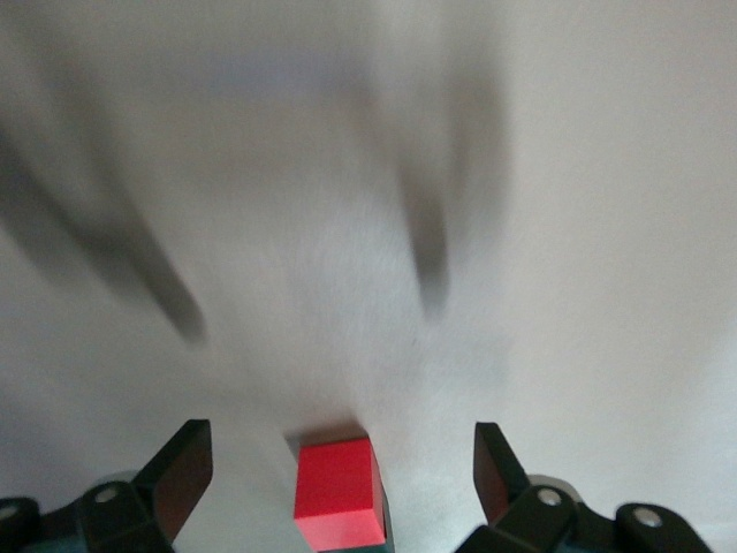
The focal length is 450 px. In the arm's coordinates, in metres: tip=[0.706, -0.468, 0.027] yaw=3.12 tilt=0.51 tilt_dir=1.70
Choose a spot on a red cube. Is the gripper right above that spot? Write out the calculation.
Red cube: at (339, 509)
Where the gripper would land: (340, 381)
Offset right in the picture ≈ -0.004 m
Offset up in the picture ≈ -0.045 m
Picture right, in the arm's axes = (cos(yaw), sin(yaw)) = (cos(3.12), sin(3.12)) = (-1.000, 0.022)
Picture up, in the arm's axes = (-sin(yaw), cos(yaw)) = (-0.022, -1.000)
Move = offset right · picture right + offset up · picture up = -0.004 · (-1.000, 0.022) + (-0.045) · (-0.022, -1.000) = (0.005, 0.045) m
New position = tip + move = (0.706, -0.468) + (0.005, 0.045) = (0.711, -0.423) m
Length of the move = √(0.005² + 0.045²) = 0.045 m
Lined up (within 0.02 m)? 0.045 ≥ 0.02, so no
